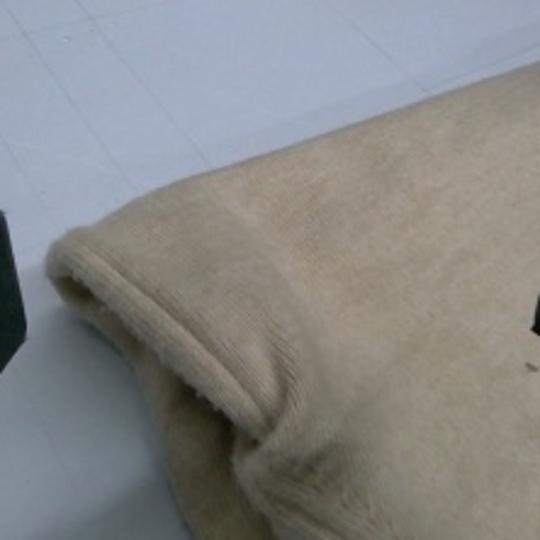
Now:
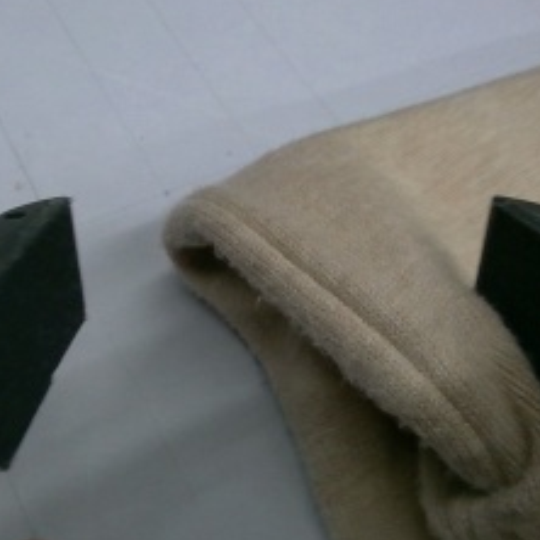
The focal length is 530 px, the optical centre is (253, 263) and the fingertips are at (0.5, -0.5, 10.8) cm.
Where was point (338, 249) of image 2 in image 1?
[164, 268]
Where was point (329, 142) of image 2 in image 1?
[184, 188]
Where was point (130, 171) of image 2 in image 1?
[31, 220]
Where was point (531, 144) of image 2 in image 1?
[352, 182]
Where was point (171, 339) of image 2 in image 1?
[65, 367]
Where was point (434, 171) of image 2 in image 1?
[272, 207]
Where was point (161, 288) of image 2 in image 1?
[56, 317]
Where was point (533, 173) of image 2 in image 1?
[352, 205]
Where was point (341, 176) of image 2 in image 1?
[184, 213]
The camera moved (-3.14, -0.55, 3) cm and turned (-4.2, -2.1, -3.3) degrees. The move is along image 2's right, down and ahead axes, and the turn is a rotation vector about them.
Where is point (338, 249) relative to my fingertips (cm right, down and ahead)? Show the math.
Match in image 1: (164, 268)
Lens distortion: small
Corrected for the turn = (164, 268) rotated by (4.2, 2.1, 3.3) degrees = (185, 225)
Shift in x = 185 − 338 = -153 px
Pixels from centre = 185 − 253 = -68 px
Depth = (focal length × move right − pixels from centre × move ahead) ÷ shift = (530 × (-3.14) − (-68) × 3) ÷ (-153) = (-1664.2 − (-204)) ÷ (-153) = -1460.2 ÷ (-153) = 9.5 cm
Right of the camera = (x − centre x) × depth ÷ focal length = (338 − 253) × 9.5 ÷ 530 = 1.5 cm
Down from the camera = (y − centre y) × depth ÷ focal length = (249 − 263) × 9.5 ÷ 530 = -0.3 cm
From the fingertips = (right, down, depth) − fingertips = (1.5, -0.3, 9.5) − (0.5, -0.5, 10.8) = (1.0, 0.2, -1.3) cm
If I closed now, would that point be between the fingertips? yes
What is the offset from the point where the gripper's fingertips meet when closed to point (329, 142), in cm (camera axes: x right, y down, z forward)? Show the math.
Match in image 1: (184, 188)
Lens distortion: small
Corrected for the turn = (184, 188) rotated by (4.2, 2.1, 3.3) degrees = (208, 145)
Shift in x = 208 − 329 = -121 px
Pixels from centre = 208 − 253 = -45 px
Depth = (focal length × move right − pixels from centre × move ahead) ÷ shift = (530 × (-3.14) − (-45) × 3) ÷ (-121) = (-1664.2 − (-135)) ÷ (-121) = -1529.2 ÷ (-121) = 12.6 cm
Right of the camera = (x − centre x) × depth ÷ focal length = (329 − 253) × 12.6 ÷ 530 = 1.8 cm
Down from the camera = (y − centre y) × depth ÷ focal length = (142 − 263) × 12.6 ÷ 530 = -2.9 cm
From the fingertips = (right, down, depth) − fingertips = (1.8, -2.9, 12.6) − (0.5, -0.5, 10.8) = (1.3, -2.4, 1.8) cm
If I closed now, would that point be between the fingertips? no
